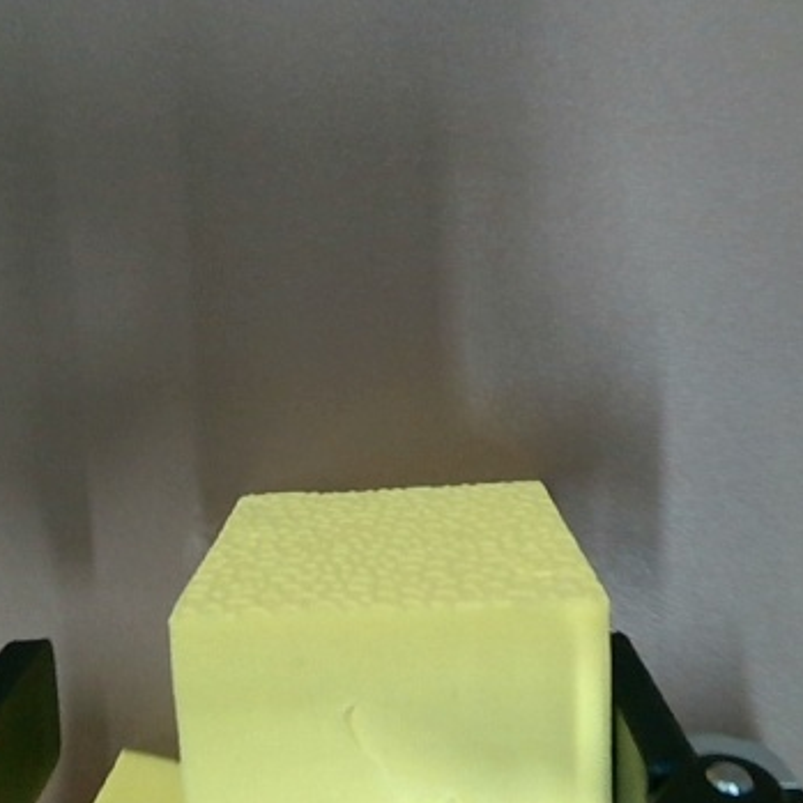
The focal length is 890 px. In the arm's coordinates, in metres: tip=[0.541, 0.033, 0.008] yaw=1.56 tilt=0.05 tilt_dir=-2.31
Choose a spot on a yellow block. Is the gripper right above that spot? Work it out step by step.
Yellow block: at (389, 654)
Spot straight below the gripper: (319, 654)
Offset right in the image: about 0.014 m
Offset up in the image: about 0.021 m
Image right, in the arm's axes = (cos(yaw), sin(yaw)) = (cos(1.56), sin(1.56)) = (0.011, 1.000)
Image up, in the arm's axes = (-sin(yaw), cos(yaw)) = (-1.000, 0.011)
Move = offset right * image right + offset up * image up = 0.014 * (0.011, 1.000) + 0.021 * (-1.000, 0.011) = (-0.021, 0.014) m
New position = tip + move = (0.541, 0.033) + (-0.021, 0.014) = (0.520, 0.047) m
Length of the move = sqrt((-0.021)^2 + 0.014^2) = 0.025 m
Lined up (within 0.02 m)? 0.025 >= 0.02, so no
